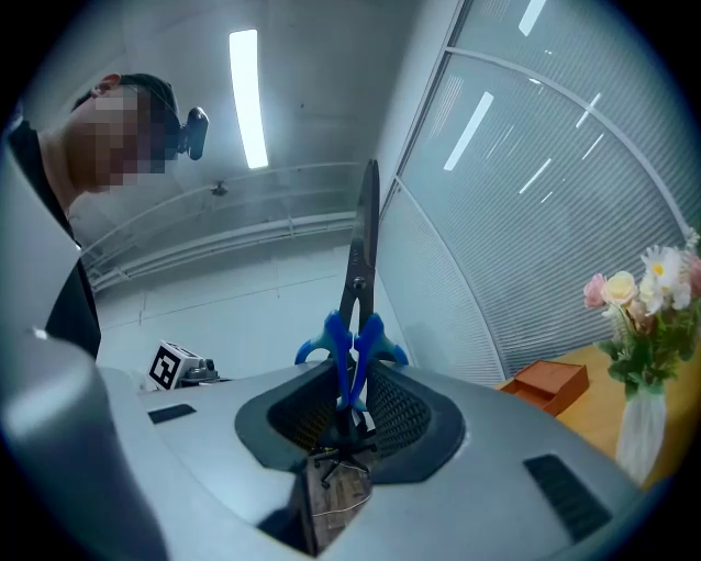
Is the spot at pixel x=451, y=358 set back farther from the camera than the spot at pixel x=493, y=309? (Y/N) Y
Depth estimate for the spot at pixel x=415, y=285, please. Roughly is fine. 1.5 m
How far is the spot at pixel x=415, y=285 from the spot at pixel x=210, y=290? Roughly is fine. 2.6 m
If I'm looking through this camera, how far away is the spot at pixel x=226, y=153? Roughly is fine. 1.4 m
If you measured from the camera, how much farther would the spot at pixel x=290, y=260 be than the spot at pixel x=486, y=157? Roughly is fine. 1.7 m
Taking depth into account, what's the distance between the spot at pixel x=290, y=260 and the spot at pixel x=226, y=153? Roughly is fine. 1.6 m
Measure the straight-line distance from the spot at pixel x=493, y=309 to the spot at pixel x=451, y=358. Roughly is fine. 0.6 m
